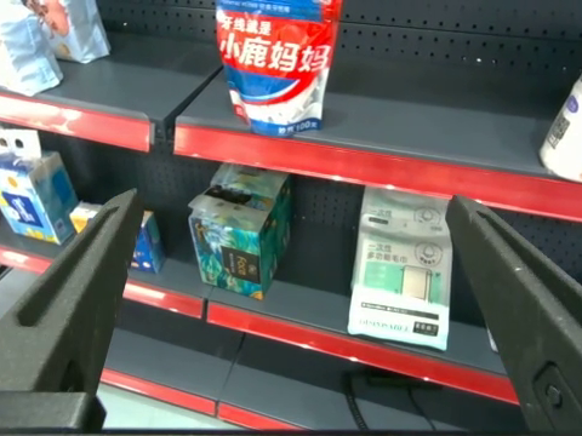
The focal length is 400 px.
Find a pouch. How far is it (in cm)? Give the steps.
Pixel: (278, 61)
Endpoints: (226, 68), (329, 68)
Apparent size = 329 - 226 = 103 px
True size: about 12.1 cm
Depth = focal length * true size / apparent size = 400 * 12.1 / 103 = 47.0 cm
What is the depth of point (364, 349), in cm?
69.3
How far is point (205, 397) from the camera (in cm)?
95.0
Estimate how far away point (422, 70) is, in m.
0.622
